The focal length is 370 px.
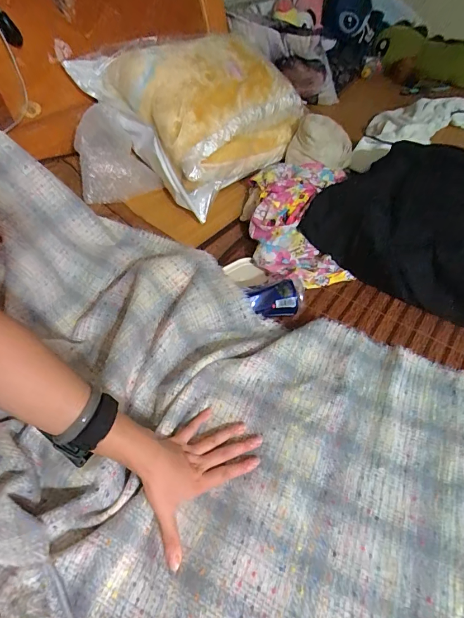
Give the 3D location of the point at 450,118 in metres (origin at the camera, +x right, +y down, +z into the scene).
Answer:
(0.630, -0.551, 1.066)

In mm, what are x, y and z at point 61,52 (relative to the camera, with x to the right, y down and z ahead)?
(-359, -542, 780)

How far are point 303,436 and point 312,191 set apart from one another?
49.0 centimetres

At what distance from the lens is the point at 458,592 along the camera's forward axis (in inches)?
16.25

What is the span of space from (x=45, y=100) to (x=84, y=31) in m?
0.17

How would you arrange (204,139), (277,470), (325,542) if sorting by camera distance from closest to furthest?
(325,542), (277,470), (204,139)

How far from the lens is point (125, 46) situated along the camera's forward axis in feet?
2.59

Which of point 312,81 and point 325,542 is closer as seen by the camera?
point 325,542

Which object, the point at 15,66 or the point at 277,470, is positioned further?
the point at 15,66

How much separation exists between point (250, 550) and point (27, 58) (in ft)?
3.10

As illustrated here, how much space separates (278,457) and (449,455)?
0.24 metres

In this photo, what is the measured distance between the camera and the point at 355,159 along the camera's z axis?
3.197ft

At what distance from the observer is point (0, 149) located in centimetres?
63.7

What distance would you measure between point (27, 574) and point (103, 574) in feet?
0.28

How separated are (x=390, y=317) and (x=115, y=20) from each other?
84.1cm

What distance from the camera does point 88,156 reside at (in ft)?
2.44

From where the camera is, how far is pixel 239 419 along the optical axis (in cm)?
55.5

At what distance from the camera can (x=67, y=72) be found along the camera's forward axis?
0.79m

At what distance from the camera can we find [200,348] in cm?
63.5

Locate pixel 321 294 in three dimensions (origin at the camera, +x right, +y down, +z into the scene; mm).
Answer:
(174, -29, 718)

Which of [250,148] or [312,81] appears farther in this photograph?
[312,81]

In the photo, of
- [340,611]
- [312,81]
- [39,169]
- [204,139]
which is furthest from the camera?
[312,81]

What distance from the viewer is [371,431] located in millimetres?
536
